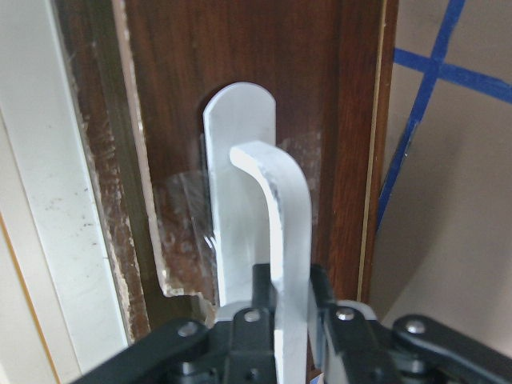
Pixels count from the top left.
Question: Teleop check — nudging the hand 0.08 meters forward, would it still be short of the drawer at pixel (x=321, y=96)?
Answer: no

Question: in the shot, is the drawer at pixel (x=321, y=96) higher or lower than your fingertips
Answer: In the shot, the drawer at pixel (x=321, y=96) appears higher than the fingertips.

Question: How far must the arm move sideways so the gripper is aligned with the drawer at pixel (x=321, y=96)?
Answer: I'd say 19 millimeters to the right.

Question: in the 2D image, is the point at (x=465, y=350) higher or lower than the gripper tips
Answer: The point at (x=465, y=350) is lower in the 2D image.

